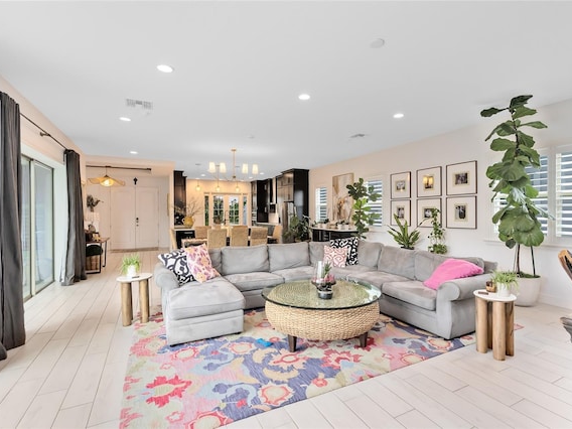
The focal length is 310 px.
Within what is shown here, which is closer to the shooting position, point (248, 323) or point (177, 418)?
point (177, 418)

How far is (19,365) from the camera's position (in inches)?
114

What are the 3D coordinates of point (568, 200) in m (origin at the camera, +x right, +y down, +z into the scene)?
(3.80, -0.18, 4.01)

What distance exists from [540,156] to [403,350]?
3566mm

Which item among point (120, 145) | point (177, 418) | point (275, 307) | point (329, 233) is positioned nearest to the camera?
point (177, 418)

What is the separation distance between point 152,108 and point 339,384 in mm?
3989

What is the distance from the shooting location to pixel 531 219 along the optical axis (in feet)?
12.6

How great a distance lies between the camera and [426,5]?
6.94ft

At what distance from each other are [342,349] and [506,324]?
153 centimetres

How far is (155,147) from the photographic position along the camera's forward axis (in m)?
6.87

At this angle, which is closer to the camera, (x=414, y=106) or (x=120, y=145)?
(x=414, y=106)

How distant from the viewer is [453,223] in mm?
5481

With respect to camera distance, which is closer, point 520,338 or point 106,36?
point 106,36

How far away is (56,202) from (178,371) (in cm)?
516

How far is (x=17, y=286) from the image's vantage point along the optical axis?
3.27 metres

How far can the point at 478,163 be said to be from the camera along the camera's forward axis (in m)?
5.04

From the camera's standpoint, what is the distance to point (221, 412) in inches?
84.4

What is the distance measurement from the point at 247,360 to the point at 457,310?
7.13ft

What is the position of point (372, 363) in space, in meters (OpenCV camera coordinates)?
(0.77, 1.32, 2.74)

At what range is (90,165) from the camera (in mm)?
9371

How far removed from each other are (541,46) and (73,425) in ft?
15.2

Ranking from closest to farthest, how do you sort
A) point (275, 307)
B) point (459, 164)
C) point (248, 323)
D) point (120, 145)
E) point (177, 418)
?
point (177, 418)
point (275, 307)
point (248, 323)
point (459, 164)
point (120, 145)

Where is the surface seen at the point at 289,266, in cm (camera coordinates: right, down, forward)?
(7, 85, 509)
